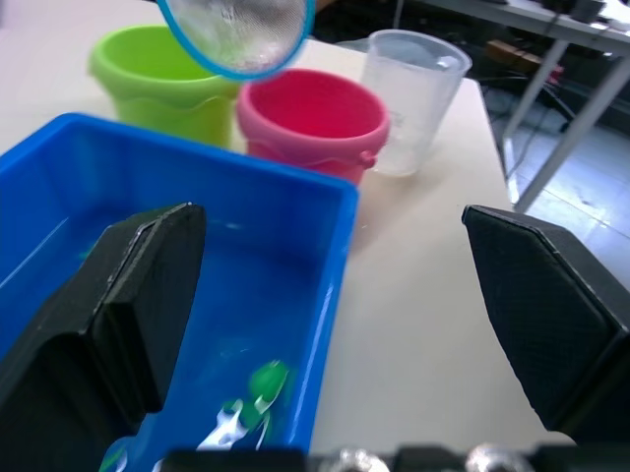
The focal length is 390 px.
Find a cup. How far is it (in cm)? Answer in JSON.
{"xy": [414, 69], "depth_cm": 31.5}
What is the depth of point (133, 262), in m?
0.06
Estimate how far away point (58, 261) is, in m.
0.24
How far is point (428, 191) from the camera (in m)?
0.39
